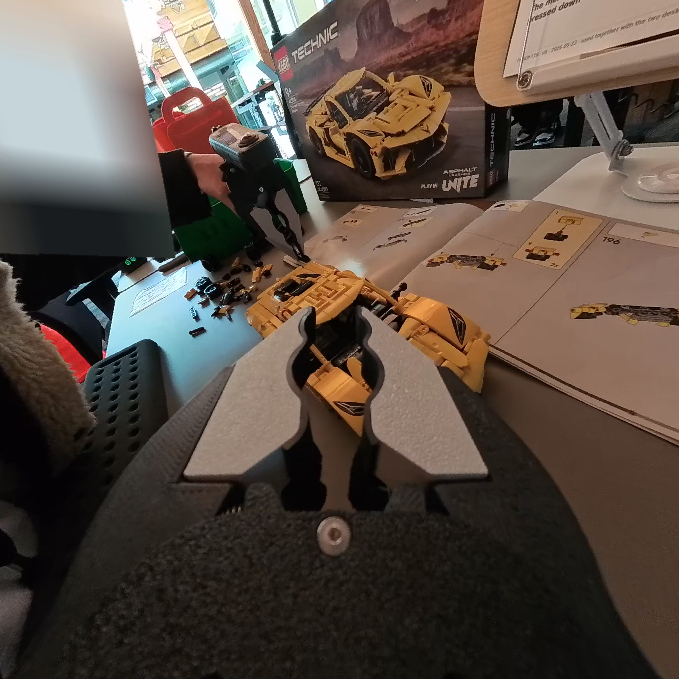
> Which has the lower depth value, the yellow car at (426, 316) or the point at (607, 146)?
the yellow car at (426, 316)
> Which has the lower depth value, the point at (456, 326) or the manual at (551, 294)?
the point at (456, 326)
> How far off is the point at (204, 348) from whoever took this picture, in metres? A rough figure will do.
~0.40 m
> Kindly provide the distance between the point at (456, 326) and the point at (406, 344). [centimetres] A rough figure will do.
~12 cm
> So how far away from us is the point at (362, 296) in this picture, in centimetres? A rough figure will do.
~28 cm
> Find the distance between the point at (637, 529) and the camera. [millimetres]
~137 mm
